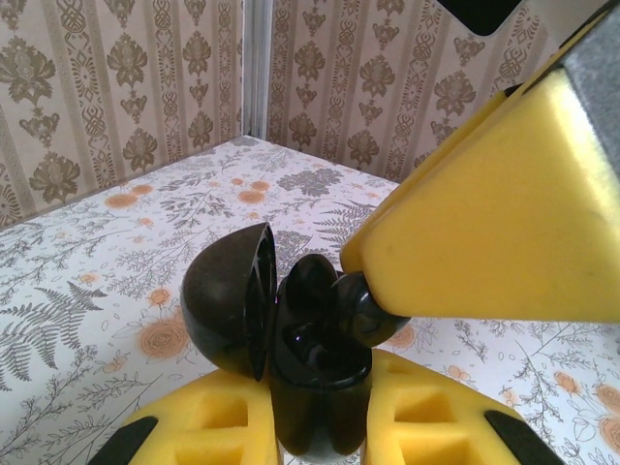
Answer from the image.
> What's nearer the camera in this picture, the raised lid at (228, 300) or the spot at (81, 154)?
the raised lid at (228, 300)
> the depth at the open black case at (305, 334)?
~0.079 metres
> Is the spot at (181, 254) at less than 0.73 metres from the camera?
yes
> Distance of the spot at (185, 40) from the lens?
~0.625 metres
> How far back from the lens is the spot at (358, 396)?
~0.074 metres
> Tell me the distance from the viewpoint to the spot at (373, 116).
~0.717 metres
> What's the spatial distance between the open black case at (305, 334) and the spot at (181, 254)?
~0.396 metres
